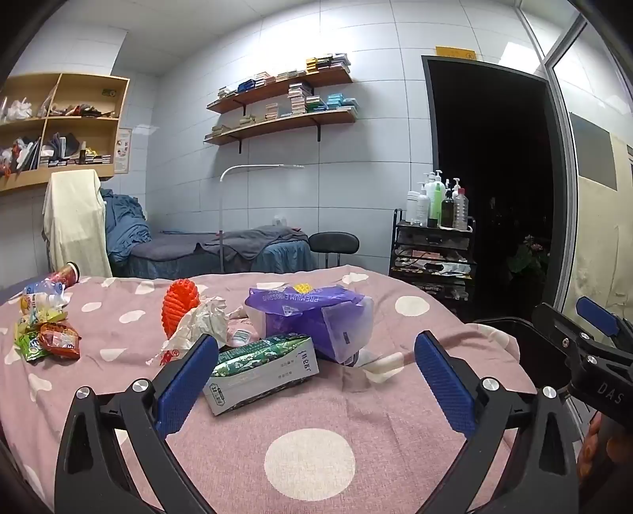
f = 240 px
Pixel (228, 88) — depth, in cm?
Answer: I'd estimate 145.4 cm.
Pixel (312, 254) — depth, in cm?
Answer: I'd estimate 156.4 cm.
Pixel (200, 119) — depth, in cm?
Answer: I'd estimate 182.0 cm.
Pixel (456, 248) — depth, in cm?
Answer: I'd estimate 86.6 cm.
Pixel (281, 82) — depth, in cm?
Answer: I'd estimate 129.2 cm.
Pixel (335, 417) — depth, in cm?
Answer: I'd estimate 18.1 cm.
